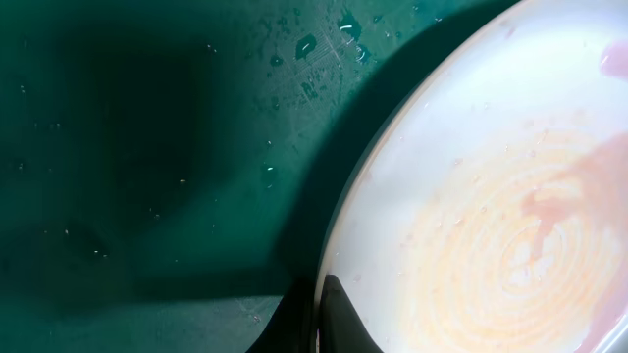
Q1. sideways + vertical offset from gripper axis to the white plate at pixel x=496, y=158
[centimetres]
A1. right 6.0 centimetres; up 3.3 centimetres

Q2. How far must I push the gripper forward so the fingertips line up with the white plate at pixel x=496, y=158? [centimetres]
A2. 2.4 centimetres

